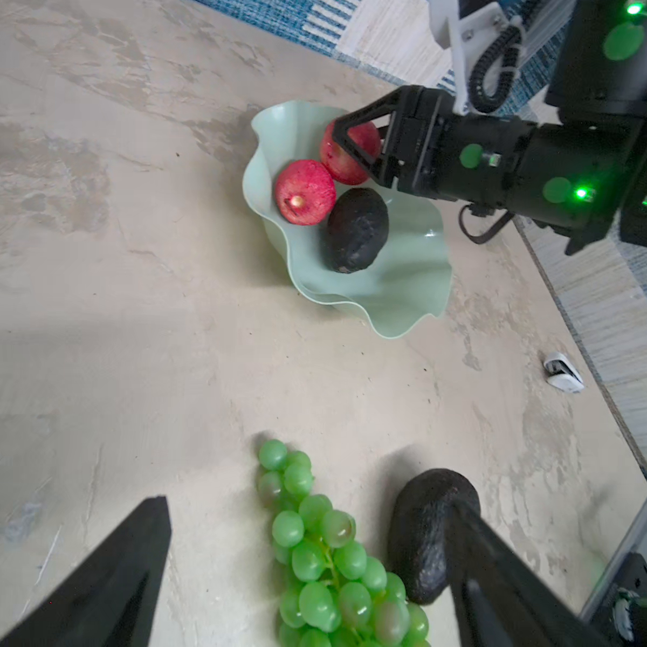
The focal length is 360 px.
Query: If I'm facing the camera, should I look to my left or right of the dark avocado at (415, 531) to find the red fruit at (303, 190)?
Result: right
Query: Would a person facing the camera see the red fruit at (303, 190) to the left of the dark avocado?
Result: no
